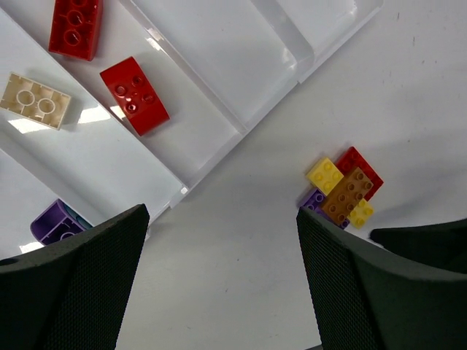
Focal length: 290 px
Question: Moving rightward in the image from the purple lego at (59, 222), is the gripper heading away from or toward the red lego at (130, 87)?
Answer: toward

Question: In this frame rotated by 180 degrees, is the purple lego at (59, 222) to the right or left of the red lego at (130, 87)?
Answer: right

